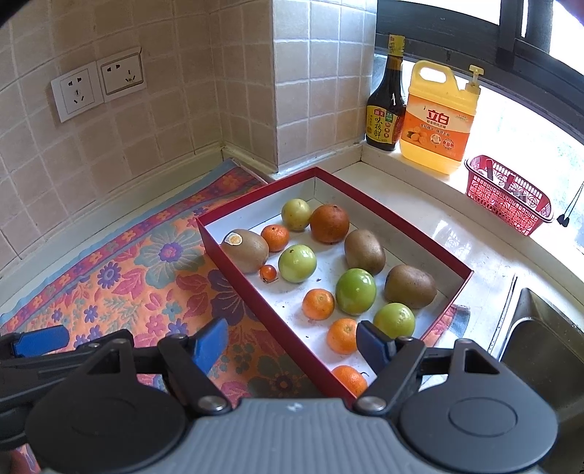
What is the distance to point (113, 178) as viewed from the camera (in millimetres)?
431

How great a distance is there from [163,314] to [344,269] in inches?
10.07

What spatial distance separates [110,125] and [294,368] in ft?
1.635

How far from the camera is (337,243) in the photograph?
409 mm

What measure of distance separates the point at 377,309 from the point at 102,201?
0.529 m

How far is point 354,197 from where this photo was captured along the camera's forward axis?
40.7 cm

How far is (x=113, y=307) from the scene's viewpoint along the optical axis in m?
0.331

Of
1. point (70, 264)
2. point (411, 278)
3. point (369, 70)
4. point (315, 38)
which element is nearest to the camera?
point (411, 278)

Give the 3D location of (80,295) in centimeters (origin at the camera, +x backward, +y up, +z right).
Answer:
(-34.1, -6.1, -34.4)

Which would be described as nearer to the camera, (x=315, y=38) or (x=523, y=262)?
(x=315, y=38)

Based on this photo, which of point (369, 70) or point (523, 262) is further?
point (369, 70)

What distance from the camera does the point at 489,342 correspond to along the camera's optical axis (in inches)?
11.40

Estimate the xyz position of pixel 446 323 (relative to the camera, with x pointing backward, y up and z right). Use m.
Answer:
(-0.308, -0.086, 0.199)

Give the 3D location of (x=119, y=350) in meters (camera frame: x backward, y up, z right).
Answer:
(-0.073, -0.031, -0.057)

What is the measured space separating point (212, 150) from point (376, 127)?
1.205 ft

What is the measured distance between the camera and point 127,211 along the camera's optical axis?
0.479 metres

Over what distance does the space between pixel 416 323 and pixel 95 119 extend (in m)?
0.602

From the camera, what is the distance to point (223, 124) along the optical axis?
0.531 m

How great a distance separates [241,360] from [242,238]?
0.501 ft

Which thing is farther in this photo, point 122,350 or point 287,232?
point 287,232

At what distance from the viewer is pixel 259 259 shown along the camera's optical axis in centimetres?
35.0

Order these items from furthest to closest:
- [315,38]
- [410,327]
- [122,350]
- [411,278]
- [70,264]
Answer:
1. [70,264]
2. [315,38]
3. [411,278]
4. [410,327]
5. [122,350]

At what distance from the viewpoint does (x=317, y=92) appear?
0.420 meters
